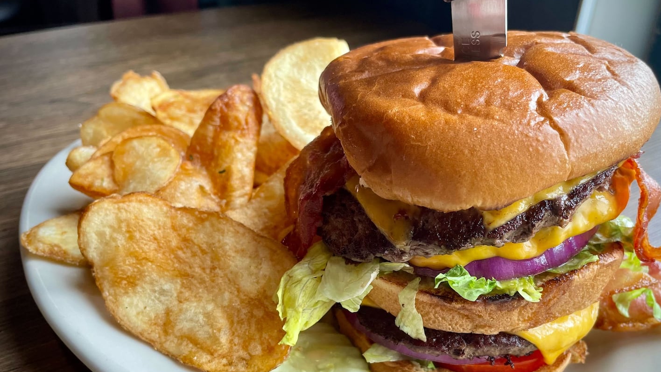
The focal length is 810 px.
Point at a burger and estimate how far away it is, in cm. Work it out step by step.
Pixel: (478, 214)
Endpoints: (281, 316), (660, 112)
Span in pixels = sqrt((660 - 281)**2 + (316 - 112)**2) = 430 px
Real span ~ 14.6 cm
Distance from the camera = focal length * real span / span in pixels = 810 * 14.6 / 430 = 27.5 cm
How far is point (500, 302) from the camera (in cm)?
27.5
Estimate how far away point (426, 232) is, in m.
0.26
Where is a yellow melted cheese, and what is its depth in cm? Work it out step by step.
Pixel: (538, 241)
Endpoints: (411, 264), (622, 208)
Span in pixels = sqrt((622 - 411)**2 + (264 - 208)**2) = 218 px
Real span ~ 7.3 cm
Distance from the camera = focal length * real span / span in pixels = 810 * 7.3 / 218 = 27.1 cm
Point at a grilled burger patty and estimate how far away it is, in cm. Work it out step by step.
Pixel: (441, 225)
Endpoints: (323, 238), (607, 187)
Span in pixels = sqrt((607 - 323)**2 + (238 - 187)**2) = 289 px
Real span ~ 9.4 cm
Distance from the camera = focal length * real span / span in pixels = 810 * 9.4 / 289 = 26.3 cm
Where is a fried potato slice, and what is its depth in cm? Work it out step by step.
Pixel: (187, 282)
Endpoints: (84, 213), (287, 349)
Span in pixels = sqrt((287 - 84)**2 + (349 - 213)**2) = 244 px
Real span ~ 8.8 cm
Distance from the camera = focal length * real span / span in pixels = 810 * 8.8 / 244 = 29.2 cm
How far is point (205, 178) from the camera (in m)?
0.34
